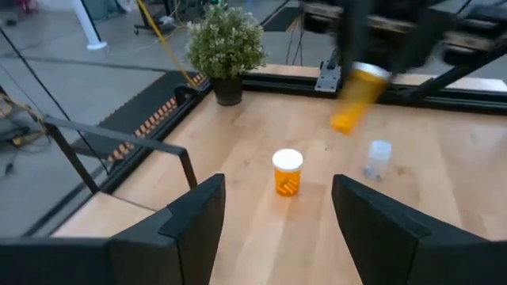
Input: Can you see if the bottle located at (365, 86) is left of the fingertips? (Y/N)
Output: N
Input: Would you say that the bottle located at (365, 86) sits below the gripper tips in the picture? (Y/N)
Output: N
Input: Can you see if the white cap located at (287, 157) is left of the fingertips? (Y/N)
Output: N
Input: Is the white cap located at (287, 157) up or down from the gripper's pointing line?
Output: Down
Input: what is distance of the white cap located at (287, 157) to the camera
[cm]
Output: Around 38.5 centimetres
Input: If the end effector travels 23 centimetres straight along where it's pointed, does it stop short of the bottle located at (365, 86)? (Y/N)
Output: N
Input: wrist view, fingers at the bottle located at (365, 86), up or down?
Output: Up
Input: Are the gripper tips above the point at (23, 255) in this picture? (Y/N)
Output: Y
